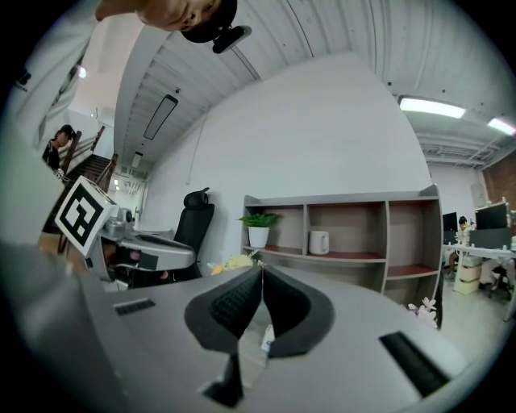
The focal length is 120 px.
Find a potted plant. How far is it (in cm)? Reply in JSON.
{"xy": [259, 224], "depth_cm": 57.0}
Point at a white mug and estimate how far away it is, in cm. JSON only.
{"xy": [319, 239], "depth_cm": 43.9}
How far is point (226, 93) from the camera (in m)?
1.340
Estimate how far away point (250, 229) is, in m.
0.575
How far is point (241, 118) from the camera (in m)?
1.008
